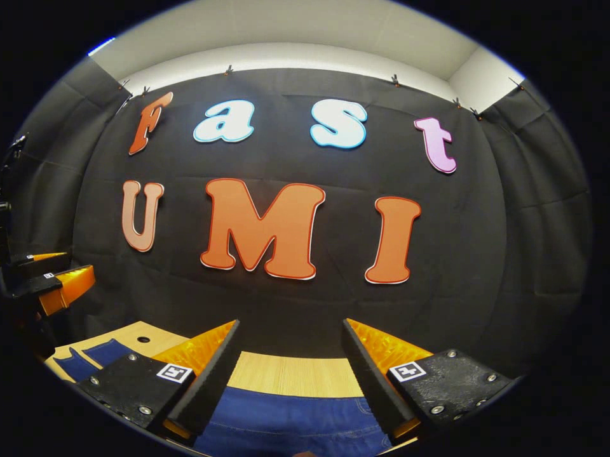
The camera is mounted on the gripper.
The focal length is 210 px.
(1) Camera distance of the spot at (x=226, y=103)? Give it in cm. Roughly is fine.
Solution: 58 centimetres.
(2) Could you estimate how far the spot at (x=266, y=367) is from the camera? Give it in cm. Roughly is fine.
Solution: 56 centimetres.
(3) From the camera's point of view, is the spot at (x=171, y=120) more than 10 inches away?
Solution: Yes.
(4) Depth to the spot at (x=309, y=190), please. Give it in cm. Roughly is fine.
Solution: 60 centimetres.
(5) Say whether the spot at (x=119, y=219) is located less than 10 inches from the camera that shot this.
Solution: No.
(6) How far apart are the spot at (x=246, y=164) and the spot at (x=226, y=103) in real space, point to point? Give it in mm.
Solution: 312 millimetres.
